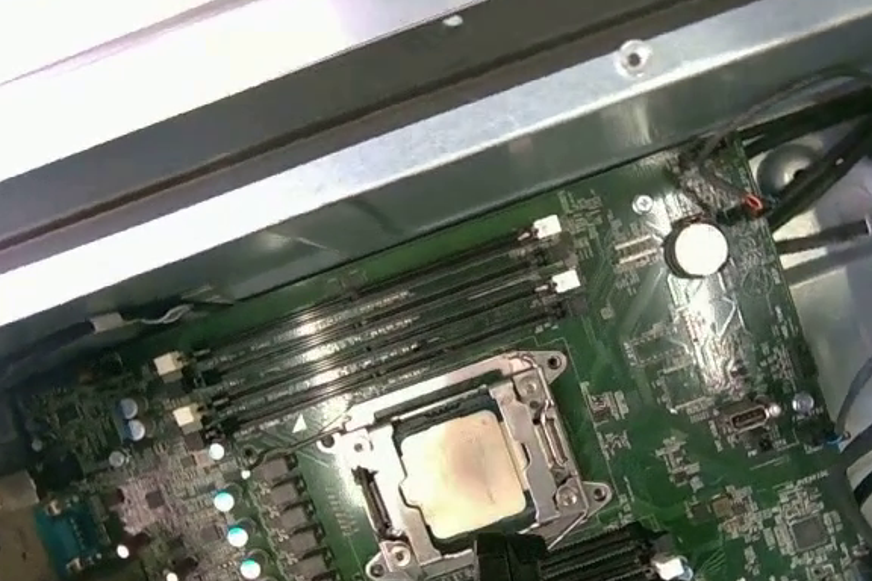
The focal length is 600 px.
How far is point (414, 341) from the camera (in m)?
0.23
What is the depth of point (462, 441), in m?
0.23
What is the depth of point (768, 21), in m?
0.08
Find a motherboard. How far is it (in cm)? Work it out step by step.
Pixel: (574, 368)
Edges: (25, 433), (827, 414)
Span in pixels = √((827 - 25)² + (433 - 414)²) = 802 px
Physical span ≈ 32.1 cm
Distance = focal length · physical span / span in pixels = 600 · 32.1 / 802 = 24.0 cm
